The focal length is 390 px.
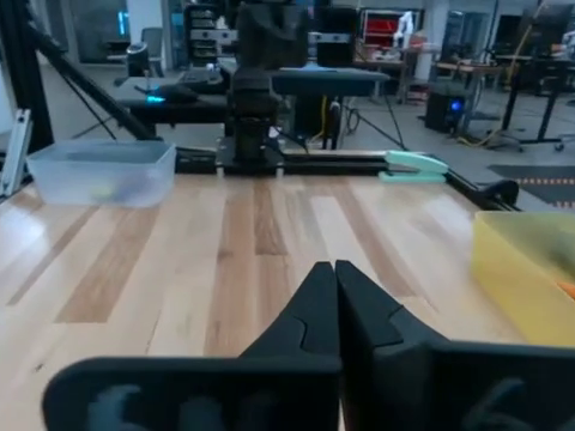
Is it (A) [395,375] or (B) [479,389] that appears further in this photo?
(A) [395,375]

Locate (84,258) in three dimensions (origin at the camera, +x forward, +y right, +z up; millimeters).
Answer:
(438, -230, -48)

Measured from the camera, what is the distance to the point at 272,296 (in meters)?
0.39

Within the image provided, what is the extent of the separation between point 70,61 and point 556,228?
0.73m

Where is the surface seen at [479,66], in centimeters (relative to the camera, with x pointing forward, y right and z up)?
(406.6, 201.1, 156.1)

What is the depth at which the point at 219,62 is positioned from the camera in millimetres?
435

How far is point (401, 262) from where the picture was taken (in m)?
0.46

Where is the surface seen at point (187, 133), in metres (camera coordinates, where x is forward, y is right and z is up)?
(1.027, -0.264, 0.216)

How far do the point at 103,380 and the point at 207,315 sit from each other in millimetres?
338

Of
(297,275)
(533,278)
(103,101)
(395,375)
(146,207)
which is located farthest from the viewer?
(103,101)

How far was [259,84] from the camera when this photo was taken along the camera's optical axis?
2.137 ft

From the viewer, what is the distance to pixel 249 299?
383mm

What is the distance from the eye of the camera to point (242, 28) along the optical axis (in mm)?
395

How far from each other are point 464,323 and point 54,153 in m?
0.61

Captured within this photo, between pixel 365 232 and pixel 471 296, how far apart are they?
0.16 metres

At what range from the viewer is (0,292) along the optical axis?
0.37m

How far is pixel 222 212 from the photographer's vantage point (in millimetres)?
568

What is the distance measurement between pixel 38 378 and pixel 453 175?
67.5 centimetres

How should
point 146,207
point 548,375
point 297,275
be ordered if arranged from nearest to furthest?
point 548,375 < point 297,275 < point 146,207

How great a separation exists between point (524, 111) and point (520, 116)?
2.89 inches

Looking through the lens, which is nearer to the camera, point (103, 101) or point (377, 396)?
point (377, 396)

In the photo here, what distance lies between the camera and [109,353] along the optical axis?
1.017 feet

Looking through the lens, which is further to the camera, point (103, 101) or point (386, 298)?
point (103, 101)
